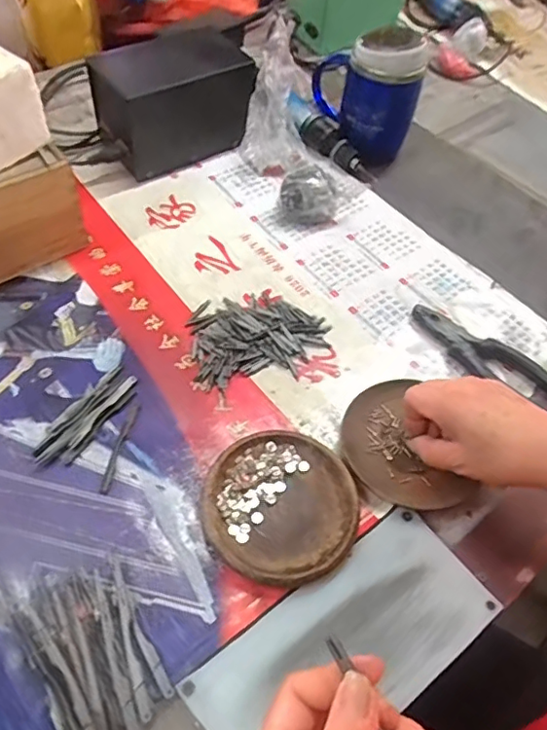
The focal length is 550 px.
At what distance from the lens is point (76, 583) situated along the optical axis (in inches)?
14.43

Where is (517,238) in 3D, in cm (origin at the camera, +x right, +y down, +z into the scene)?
(27.9, -14.4, 63.4)

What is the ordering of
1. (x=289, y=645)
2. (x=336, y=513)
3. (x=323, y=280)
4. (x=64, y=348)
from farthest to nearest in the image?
(x=323, y=280)
(x=64, y=348)
(x=336, y=513)
(x=289, y=645)

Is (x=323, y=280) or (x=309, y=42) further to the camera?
(x=309, y=42)

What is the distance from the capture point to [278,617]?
1.199 feet

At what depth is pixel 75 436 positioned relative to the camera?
0.44 meters

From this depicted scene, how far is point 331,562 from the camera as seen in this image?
37.9 cm

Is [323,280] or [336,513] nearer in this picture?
[336,513]

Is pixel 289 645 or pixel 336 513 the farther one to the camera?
pixel 336 513

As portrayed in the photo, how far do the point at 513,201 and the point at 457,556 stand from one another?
462 millimetres

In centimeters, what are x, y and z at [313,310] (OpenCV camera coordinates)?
(3.9, -5.2, 53.7)

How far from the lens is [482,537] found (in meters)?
0.42

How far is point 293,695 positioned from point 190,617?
0.412ft

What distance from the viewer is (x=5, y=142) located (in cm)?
46.1

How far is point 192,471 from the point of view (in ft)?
1.41

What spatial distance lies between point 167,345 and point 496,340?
12.10 inches

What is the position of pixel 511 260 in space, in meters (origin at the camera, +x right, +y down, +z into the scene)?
(0.260, -0.114, 0.606)

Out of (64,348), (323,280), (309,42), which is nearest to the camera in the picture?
(64,348)

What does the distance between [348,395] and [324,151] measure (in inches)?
13.94

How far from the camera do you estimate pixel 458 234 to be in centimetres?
62.0

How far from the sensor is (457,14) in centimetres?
91.3

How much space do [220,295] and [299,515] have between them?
23.5 cm

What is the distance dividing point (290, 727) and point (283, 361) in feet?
0.98
